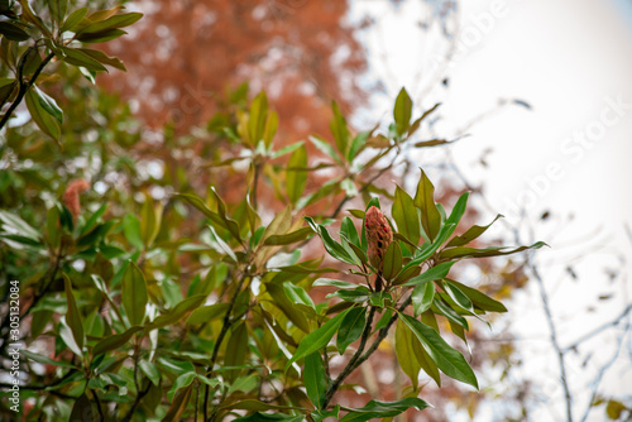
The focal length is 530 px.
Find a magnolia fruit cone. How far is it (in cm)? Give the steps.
Position in the image: (377, 236)
Edge pixels: (376, 207), (379, 271)
Apparent size = √((379 − 376)² + (271 − 207)²) = 64 px
Real size ≈ 8.6 cm
Distance = focal length × real size ÷ apparent size = 530 × 8.6 ÷ 64 = 71.2 cm
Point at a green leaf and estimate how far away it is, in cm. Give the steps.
Position in the image: (486, 252)
Edge pixels: (439, 254), (546, 245)
Apparent size = √((546 − 439)² + (254 − 245)²) = 107 px
Real size ≈ 15.1 cm
Distance = focal length × real size ÷ apparent size = 530 × 15.1 ÷ 107 = 74.8 cm
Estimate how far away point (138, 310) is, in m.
0.93
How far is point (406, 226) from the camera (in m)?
0.81
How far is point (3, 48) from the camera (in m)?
0.85
